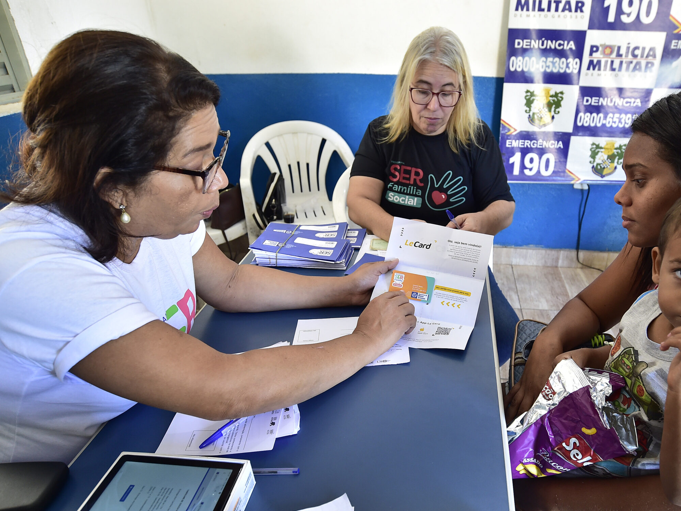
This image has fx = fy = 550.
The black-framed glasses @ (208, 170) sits 3.0 feet from the camera.
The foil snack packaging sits 2.9 feet from the camera.
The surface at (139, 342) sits 2.6 feet from the camera.
